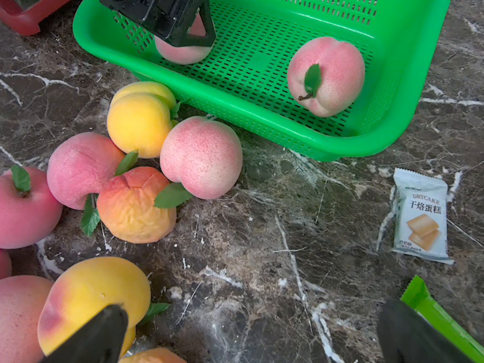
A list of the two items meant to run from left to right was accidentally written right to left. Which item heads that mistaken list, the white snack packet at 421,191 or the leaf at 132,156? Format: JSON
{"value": "the white snack packet"}
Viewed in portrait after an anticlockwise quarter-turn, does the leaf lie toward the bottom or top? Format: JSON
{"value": "bottom"}
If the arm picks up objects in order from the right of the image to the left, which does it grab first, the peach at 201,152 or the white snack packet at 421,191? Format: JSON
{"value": "the white snack packet"}
